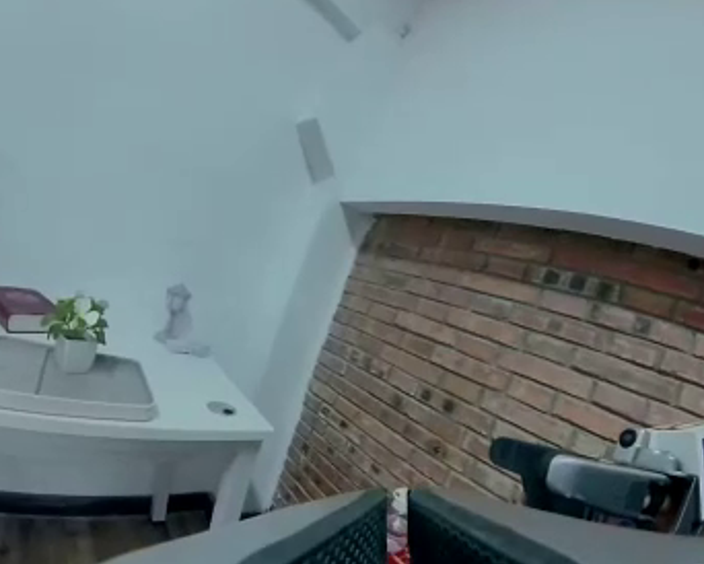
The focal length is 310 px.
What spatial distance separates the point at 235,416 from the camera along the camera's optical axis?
609 mm

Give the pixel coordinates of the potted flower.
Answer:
[75,330]

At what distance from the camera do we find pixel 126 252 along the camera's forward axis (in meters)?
0.866

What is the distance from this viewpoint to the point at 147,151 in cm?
86.0

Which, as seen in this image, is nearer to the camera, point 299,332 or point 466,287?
point 466,287

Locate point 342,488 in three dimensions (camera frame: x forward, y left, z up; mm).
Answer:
(890, 46, -682)

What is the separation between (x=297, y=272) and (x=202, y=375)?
0.475 meters

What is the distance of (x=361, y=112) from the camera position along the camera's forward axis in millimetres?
1234

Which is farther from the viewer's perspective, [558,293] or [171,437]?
[558,293]

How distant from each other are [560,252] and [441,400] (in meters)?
0.505

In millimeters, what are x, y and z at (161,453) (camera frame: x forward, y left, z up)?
(471, 356, -295)

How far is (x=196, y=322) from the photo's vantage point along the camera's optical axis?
3.373ft

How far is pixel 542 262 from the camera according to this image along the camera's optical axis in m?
0.715

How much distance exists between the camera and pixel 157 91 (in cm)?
83.9

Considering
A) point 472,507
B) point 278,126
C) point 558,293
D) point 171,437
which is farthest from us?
point 278,126

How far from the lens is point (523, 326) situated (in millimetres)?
692

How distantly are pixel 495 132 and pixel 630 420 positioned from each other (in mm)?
795

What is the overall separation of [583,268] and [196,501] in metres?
1.636
